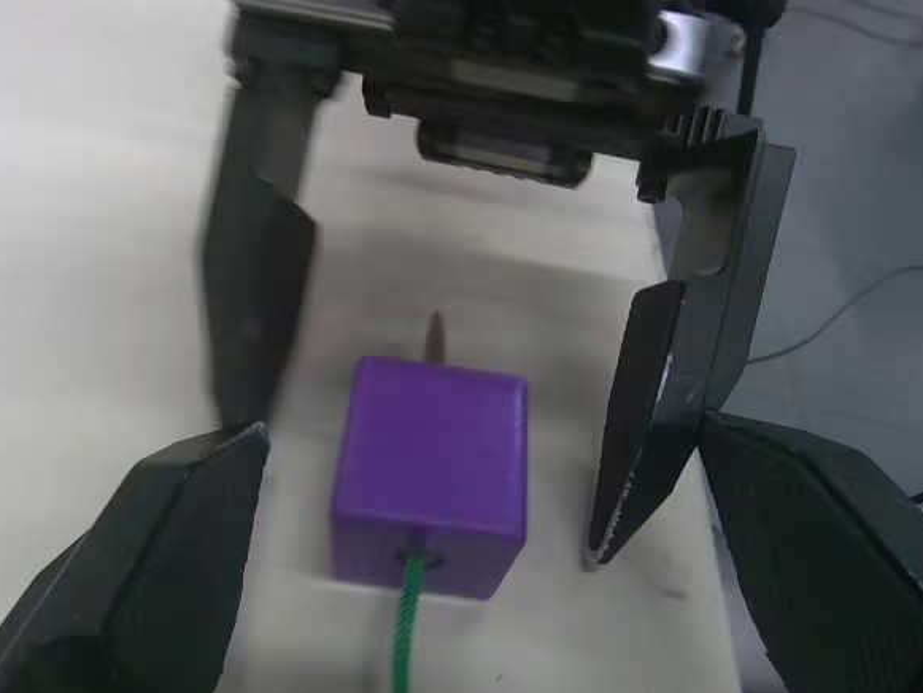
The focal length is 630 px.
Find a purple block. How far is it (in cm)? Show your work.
Position in the image: (434, 452)
Endpoints: (339, 466), (527, 489)
Size in pixels = √((527 - 339)² + (489 - 466)²) = 189 px
True size ≈ 2.9 cm
Distance = focal length × true size / size in pixels = 630 × 2.9 / 189 = 9.7 cm
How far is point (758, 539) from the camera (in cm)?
8.0
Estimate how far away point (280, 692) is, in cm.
9.8
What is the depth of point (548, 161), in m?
0.126
